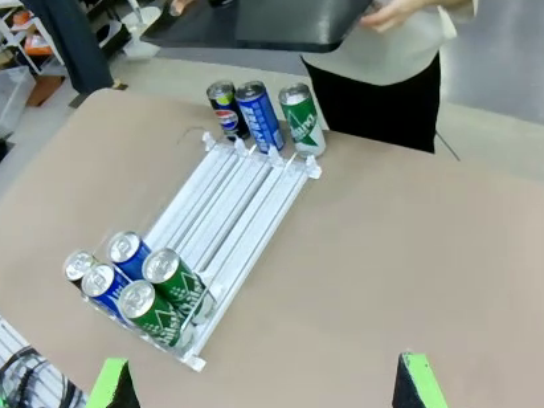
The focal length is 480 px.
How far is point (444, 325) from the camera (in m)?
0.587
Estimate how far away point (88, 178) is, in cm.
96.7
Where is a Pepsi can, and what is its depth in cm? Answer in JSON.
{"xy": [221, 92], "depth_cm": 80.8}
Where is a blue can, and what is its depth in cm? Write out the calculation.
Pixel: (127, 251)
Edge pixels: (118, 267), (143, 242)
Apparent size = √((143 - 118)² + (267 - 242)²) = 35 px
True size ≈ 4.8 cm
Depth = focal length · true size / apparent size = 480 · 4.8 / 35 = 65.8 cm
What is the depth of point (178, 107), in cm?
101.4
